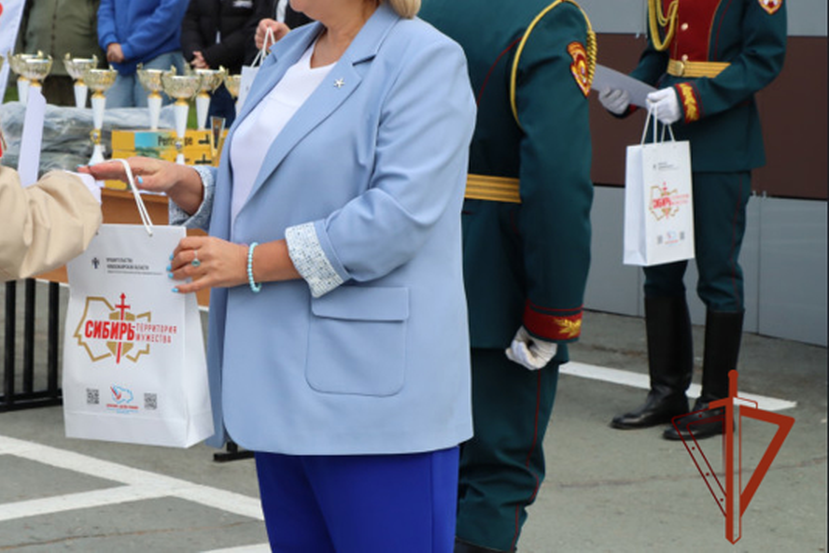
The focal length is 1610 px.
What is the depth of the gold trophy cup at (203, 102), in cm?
643.8
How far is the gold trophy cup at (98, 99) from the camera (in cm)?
630.1
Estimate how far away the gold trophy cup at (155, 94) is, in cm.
634.0
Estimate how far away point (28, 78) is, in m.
6.75
